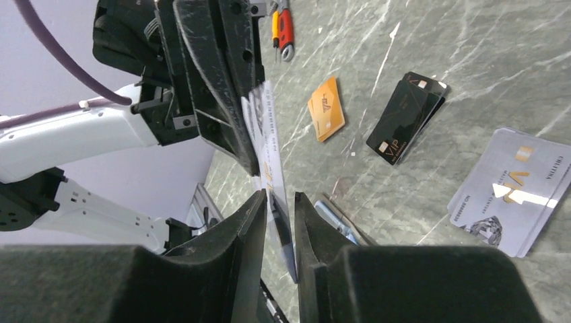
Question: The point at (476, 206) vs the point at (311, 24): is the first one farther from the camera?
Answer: no

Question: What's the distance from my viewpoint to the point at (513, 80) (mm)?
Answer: 247mm

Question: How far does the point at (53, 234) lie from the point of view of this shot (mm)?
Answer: 696mm

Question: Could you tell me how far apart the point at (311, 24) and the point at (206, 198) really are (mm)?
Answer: 510mm

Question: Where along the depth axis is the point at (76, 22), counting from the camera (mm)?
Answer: 623mm

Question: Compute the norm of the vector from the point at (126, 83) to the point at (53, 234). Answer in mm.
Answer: 406mm

